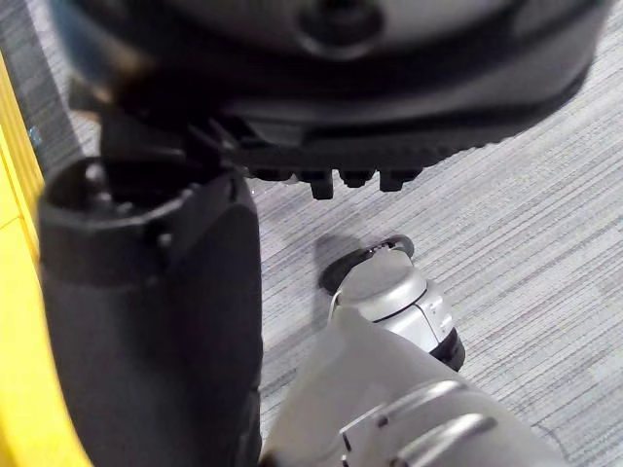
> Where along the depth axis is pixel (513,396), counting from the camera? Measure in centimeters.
Approximately 56.8 centimeters.
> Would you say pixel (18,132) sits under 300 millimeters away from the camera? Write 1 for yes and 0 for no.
0
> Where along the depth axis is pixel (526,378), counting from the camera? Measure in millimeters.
565 millimeters or so.
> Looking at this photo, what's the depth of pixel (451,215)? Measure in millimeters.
The camera is 579 millimeters from pixel (451,215).
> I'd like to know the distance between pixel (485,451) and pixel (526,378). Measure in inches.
That's roughly 24.4 inches.
